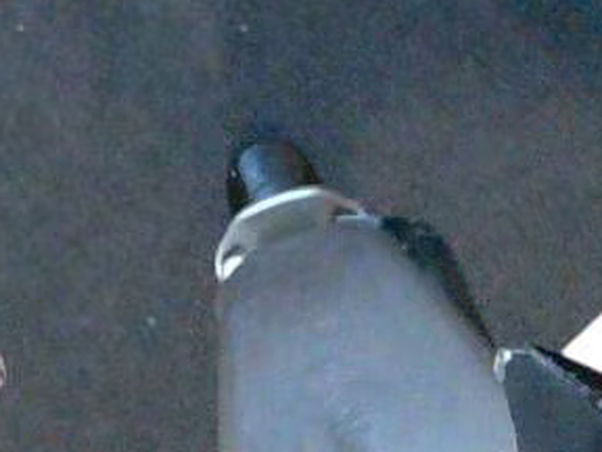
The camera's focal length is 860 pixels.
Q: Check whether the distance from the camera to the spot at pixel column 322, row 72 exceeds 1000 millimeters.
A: Nope.
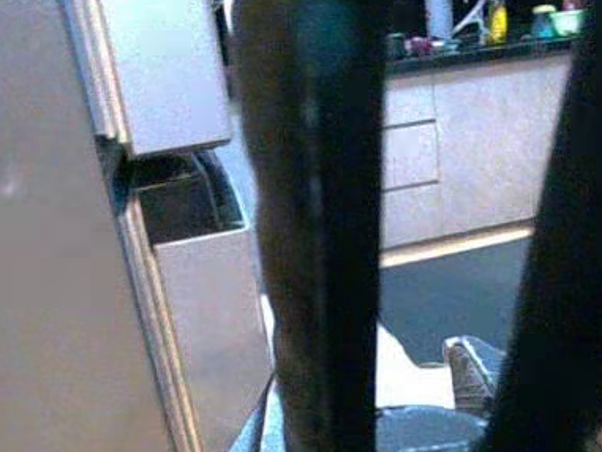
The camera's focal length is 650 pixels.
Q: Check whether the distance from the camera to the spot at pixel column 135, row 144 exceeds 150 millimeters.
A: Yep.
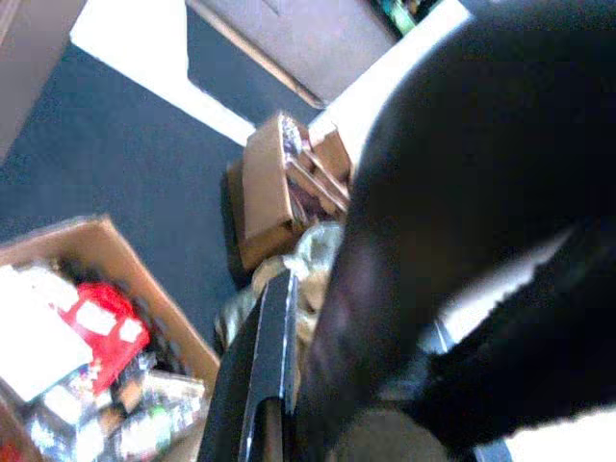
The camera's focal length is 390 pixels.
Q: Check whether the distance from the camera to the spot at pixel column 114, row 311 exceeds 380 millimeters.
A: Yep.
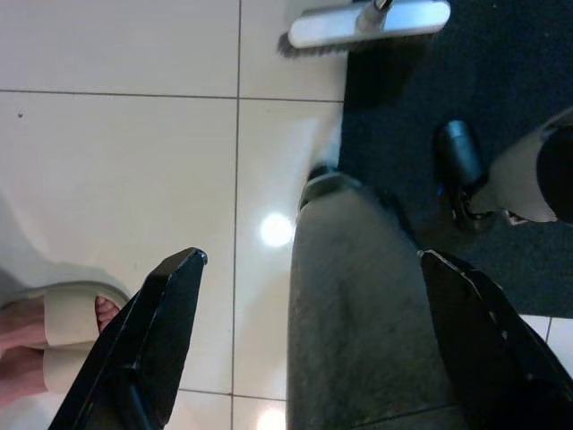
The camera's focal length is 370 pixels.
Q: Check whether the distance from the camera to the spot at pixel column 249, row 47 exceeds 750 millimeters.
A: Nope.
